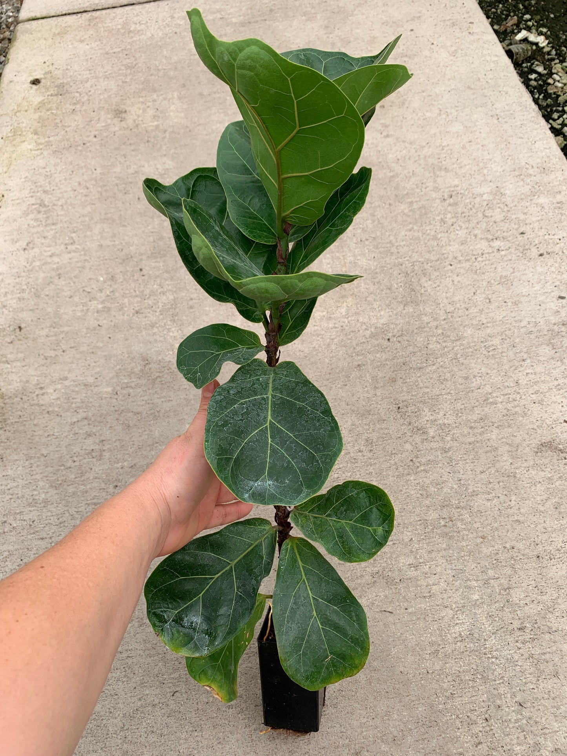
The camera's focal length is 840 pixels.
For the dark green leaf at column 287, row 122 and the black plastic nursery pot at column 285, row 691, whose distance to the camera is larger?
The black plastic nursery pot is the more distant one.

Tell which is farther away: point column 504, row 383 or point column 82, row 649.
Point column 504, row 383 is the more distant one.

quick q: the potted plant at column 270, row 401 under 970 millimetres from the cam?
yes

Given 300 millimetres, is point column 82, row 636 nearer the camera than that?
no

What is the distance between the camera and point column 333, row 523? No need to be exact.
The depth is 805 millimetres.

Compute the norm of the vector from the dark green leaf at column 287, row 122 to the black plastic nursery pot at column 285, row 691. No need to be exact.
Around 673 millimetres.

In the actual world, the potted plant at column 270, row 401 is how far from point column 82, row 649? No need to be exact.
They're about 251 millimetres apart.

